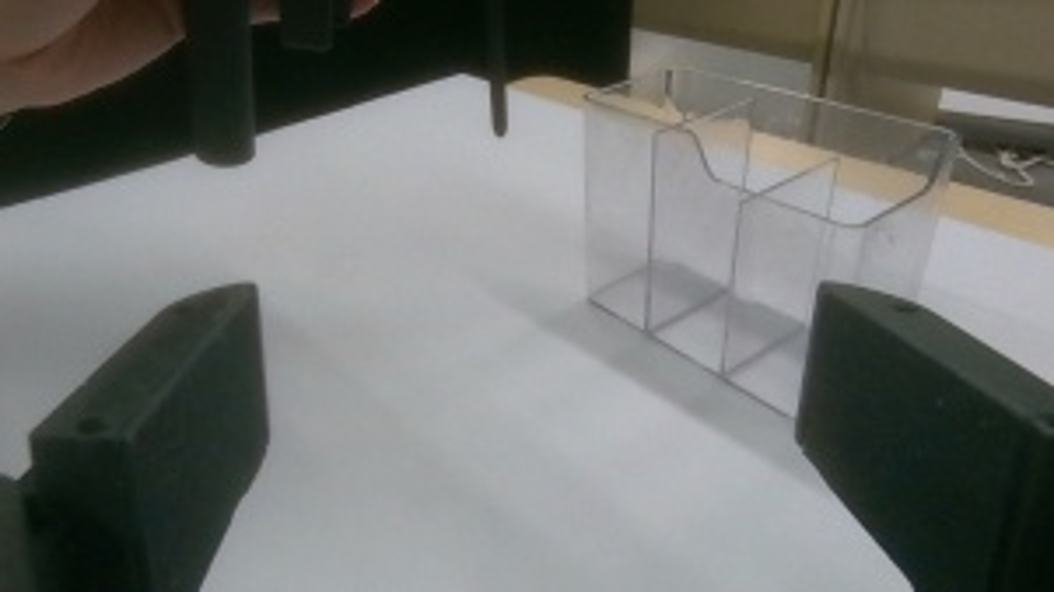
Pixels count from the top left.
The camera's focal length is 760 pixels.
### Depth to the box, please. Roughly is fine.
about 267 mm

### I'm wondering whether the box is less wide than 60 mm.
no

